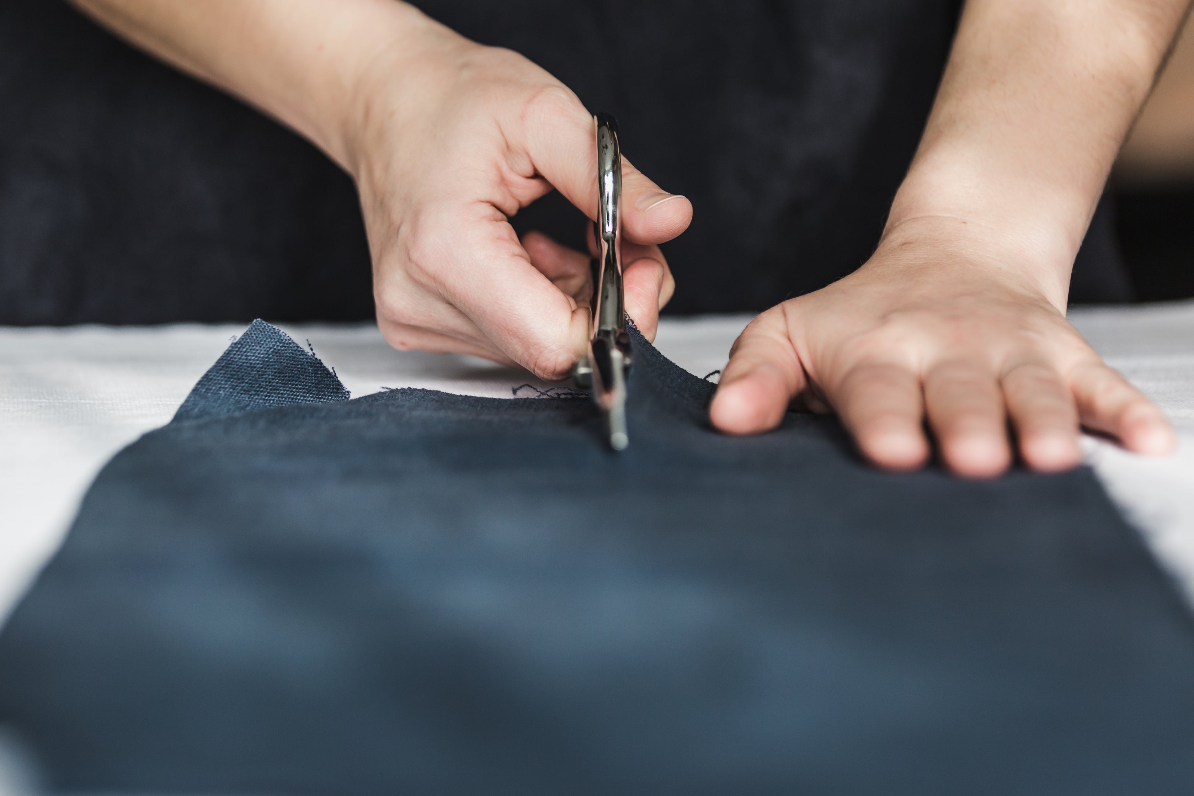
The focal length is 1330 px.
Question: Find the depth of the point at [291, 552]. Measure in mm.
Answer: 303

Question: Could you estimate how far the metal scissors is from the camera in mm?
Answer: 420

Question: What distance is there between the point at [453, 134] and the metal scissors seen at [608, 295] in mm?
Answer: 98

